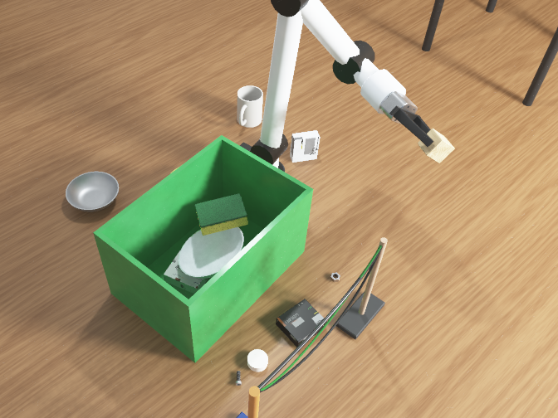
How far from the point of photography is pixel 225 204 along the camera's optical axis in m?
1.306

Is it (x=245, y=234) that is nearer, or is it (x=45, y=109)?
(x=245, y=234)

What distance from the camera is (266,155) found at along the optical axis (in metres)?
1.438

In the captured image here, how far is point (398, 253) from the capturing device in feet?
4.637

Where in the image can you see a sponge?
(221, 214)

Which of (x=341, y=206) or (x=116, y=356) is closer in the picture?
(x=116, y=356)

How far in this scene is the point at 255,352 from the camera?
3.934 feet

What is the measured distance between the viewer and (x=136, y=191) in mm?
1497

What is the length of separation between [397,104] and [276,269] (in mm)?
440

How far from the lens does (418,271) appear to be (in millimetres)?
1382

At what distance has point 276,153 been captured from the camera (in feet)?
4.744

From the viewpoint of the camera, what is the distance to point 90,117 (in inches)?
66.06

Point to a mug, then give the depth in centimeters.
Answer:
(250, 109), 163.6 centimeters

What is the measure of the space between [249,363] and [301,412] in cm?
13.9

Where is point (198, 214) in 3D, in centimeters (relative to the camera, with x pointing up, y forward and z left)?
(-1.2, 129.0, 18.1)

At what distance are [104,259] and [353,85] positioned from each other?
3.345 feet

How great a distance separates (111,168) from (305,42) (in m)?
0.836

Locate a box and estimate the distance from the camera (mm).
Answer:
[299, 322], 1242 mm

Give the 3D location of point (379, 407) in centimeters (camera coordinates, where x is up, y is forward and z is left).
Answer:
(-39.1, 115.8, -19.8)
